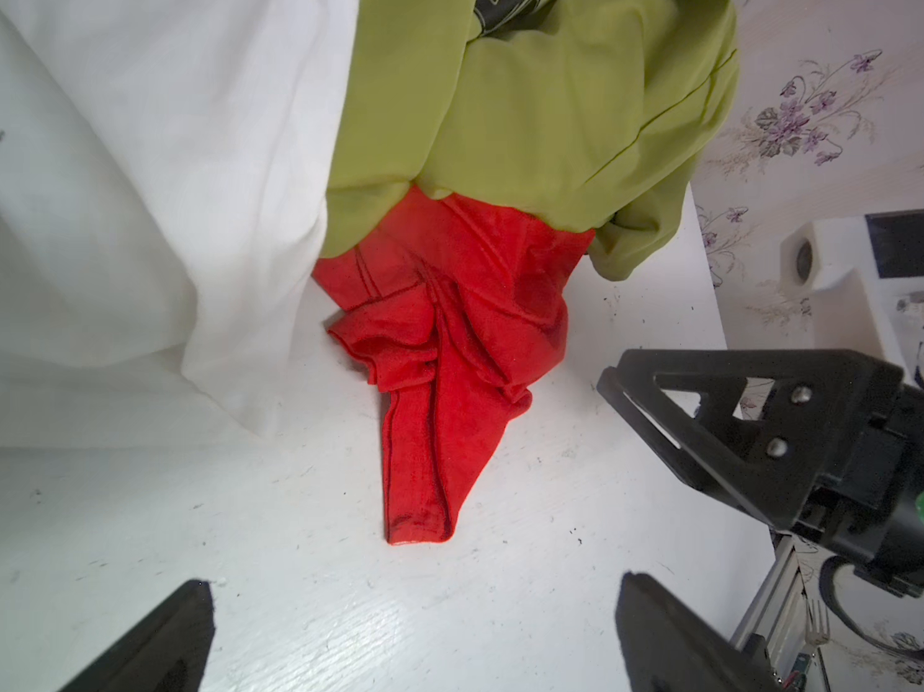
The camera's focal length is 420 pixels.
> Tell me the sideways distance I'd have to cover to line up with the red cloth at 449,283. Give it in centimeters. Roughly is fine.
Right: 2 centimeters.
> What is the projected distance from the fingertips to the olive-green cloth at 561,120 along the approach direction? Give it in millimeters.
155 millimeters.
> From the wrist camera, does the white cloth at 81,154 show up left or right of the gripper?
Left.
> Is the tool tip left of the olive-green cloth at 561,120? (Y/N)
Y.
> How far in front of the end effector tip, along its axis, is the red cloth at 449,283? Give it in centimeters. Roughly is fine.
16 centimeters.
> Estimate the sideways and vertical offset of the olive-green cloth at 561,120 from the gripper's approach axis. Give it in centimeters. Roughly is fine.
Right: 7 centimeters, up: 9 centimeters.
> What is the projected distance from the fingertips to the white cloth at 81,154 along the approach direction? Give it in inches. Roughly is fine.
2 inches.
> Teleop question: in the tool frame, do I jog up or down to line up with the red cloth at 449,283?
Up.
